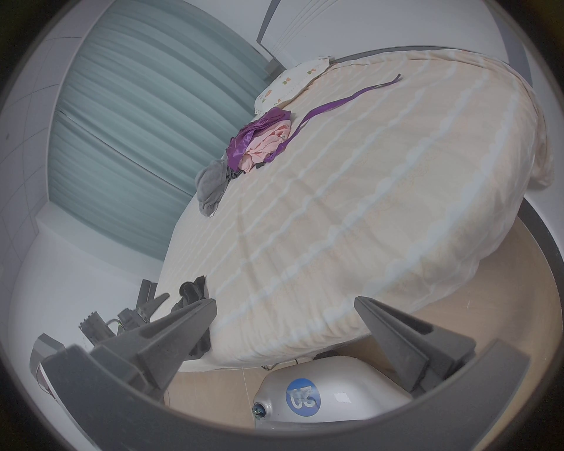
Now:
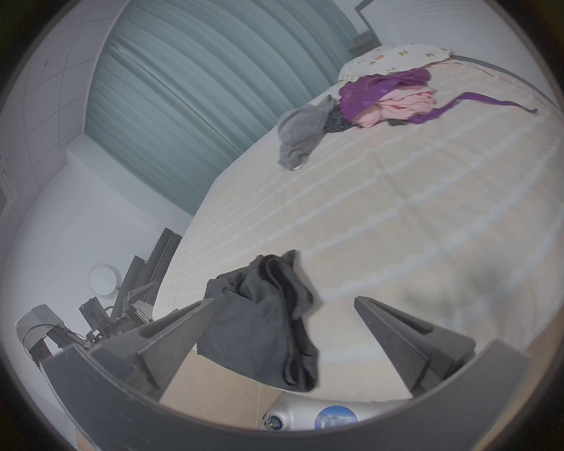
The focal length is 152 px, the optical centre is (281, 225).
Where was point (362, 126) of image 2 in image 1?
[245, 172]
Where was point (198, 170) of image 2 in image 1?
[160, 219]
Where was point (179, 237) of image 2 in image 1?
[155, 284]
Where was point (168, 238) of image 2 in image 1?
[148, 287]
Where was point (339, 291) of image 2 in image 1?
[215, 294]
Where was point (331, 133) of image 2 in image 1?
[232, 180]
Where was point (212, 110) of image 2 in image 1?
[159, 163]
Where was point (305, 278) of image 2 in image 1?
[206, 291]
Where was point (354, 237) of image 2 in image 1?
[222, 261]
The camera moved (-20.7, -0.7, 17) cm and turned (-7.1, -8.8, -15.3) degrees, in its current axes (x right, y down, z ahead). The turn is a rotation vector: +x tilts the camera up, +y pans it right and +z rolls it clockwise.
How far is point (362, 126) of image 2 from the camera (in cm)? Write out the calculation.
Same point in image 1: (245, 172)
Lens distortion: too large to triangulate
Estimated depth ≈ 33.4 cm
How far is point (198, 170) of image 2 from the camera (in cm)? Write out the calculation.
Same point in image 1: (160, 219)
Lens distortion: too large to triangulate
Estimated depth ≈ 183.1 cm
